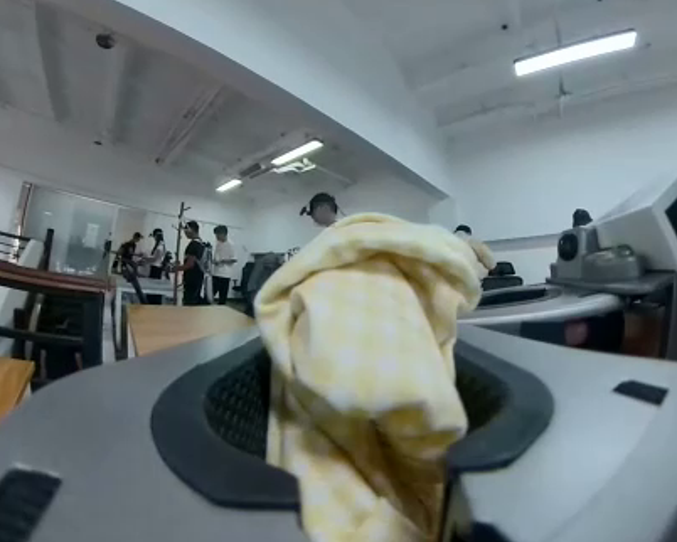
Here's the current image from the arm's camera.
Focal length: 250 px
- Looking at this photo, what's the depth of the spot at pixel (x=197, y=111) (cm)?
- 287.4 centimeters
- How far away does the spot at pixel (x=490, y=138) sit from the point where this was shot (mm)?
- 2690 millimeters
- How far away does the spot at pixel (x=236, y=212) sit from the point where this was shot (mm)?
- 5795 millimeters
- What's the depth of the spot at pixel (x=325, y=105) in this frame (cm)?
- 135.1 centimeters
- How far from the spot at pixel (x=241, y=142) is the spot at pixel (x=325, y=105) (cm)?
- 328.6 centimeters
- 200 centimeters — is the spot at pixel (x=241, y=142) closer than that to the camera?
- no
